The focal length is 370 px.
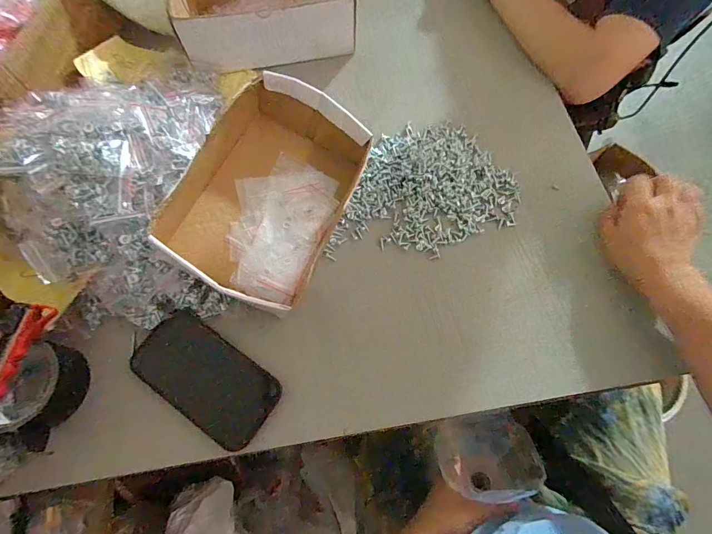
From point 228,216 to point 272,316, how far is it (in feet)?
0.426

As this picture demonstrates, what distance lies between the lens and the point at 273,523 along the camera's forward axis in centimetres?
68.0

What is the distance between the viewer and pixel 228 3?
2.026 feet

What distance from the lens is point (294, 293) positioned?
1.404 ft

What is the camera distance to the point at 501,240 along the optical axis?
45.4 cm

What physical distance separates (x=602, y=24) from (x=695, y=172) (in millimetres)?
1683

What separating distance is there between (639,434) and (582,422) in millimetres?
67

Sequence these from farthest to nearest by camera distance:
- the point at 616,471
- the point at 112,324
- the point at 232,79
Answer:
the point at 232,79 → the point at 616,471 → the point at 112,324

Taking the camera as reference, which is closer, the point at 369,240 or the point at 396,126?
the point at 369,240

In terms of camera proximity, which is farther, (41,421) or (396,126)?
(396,126)

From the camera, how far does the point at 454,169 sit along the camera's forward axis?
476mm

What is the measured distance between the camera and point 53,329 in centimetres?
40.0

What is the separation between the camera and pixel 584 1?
665mm

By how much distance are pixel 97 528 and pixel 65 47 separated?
2.044 ft

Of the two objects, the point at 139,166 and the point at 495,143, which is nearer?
the point at 139,166

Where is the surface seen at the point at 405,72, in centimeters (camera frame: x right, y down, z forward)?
(7.6, -30.0, 56.6)

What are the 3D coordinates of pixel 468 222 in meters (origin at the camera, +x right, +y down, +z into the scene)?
(0.139, -0.055, 0.457)

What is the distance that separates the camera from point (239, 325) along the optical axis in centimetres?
42.6

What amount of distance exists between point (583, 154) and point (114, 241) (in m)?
0.587

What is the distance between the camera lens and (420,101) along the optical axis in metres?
0.541

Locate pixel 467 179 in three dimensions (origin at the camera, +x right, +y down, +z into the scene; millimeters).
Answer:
(144, -113, 475)

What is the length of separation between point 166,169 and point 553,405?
0.612m

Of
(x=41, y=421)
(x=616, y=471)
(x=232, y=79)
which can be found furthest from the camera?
(x=232, y=79)
